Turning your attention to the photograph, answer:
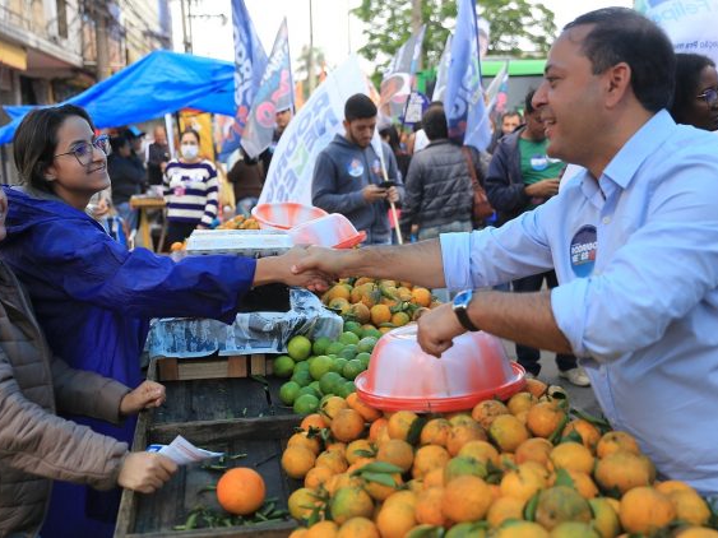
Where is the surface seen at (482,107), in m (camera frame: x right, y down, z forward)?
(1.22, -1.59, 8.01)

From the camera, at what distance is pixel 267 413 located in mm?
3081

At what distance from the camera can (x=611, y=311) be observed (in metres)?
1.65

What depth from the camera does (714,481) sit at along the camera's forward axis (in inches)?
72.6

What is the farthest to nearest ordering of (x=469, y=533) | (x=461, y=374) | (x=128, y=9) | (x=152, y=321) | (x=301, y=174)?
(x=128, y=9) → (x=301, y=174) → (x=152, y=321) → (x=461, y=374) → (x=469, y=533)

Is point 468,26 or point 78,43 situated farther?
point 78,43

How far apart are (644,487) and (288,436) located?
1336mm

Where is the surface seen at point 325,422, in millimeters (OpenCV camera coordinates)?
(-104, 478, 2506)

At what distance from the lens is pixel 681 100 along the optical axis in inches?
140

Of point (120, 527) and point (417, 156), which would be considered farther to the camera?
point (417, 156)

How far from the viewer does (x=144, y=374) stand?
3760mm

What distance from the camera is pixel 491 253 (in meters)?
2.59

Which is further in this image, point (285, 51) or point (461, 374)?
point (285, 51)

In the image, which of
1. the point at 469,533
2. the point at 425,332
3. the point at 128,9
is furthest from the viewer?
the point at 128,9

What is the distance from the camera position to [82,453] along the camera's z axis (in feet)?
7.06

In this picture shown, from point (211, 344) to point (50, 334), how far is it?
2.57ft

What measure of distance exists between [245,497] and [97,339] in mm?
1025

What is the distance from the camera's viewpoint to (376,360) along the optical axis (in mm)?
2516

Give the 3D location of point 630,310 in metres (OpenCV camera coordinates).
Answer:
(0.54, 0.08, 1.64)

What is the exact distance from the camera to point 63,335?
284cm

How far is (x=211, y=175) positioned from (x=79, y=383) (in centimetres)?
804

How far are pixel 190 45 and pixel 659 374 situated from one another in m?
49.5

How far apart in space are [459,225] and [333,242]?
142 inches
